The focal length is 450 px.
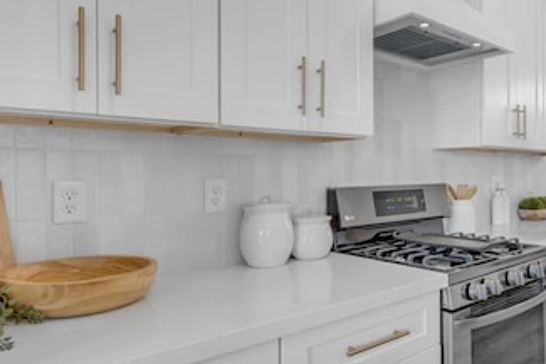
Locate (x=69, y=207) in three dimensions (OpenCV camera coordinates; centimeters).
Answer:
(-55, 7, 142)

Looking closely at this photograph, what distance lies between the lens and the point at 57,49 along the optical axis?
44.4 inches

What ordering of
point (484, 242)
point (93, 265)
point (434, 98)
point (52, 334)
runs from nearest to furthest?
1. point (52, 334)
2. point (93, 265)
3. point (484, 242)
4. point (434, 98)

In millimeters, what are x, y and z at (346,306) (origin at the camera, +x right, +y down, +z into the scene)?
(196, 317, 1152)

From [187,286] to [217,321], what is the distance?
0.37 metres

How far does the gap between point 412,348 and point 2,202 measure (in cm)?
117

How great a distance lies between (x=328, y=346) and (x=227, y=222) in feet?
2.19

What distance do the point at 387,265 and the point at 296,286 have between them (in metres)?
0.37

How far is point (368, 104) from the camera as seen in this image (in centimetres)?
165

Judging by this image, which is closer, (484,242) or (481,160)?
(484,242)

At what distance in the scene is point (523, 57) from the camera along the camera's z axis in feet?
7.48

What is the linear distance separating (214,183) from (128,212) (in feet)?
0.94

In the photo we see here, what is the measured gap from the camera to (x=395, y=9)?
1.60 metres

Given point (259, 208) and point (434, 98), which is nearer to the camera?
point (259, 208)

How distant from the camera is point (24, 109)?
110 centimetres

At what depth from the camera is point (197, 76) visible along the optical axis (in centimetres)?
130

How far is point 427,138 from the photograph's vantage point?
231cm

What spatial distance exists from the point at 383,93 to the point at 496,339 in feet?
3.95

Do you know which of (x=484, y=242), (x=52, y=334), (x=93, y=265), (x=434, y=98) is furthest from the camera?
(x=434, y=98)

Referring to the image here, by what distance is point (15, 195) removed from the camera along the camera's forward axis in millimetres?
1358

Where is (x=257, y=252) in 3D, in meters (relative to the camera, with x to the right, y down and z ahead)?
(-0.04, 0.24, 1.59)

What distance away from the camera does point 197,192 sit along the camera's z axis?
1.62 meters
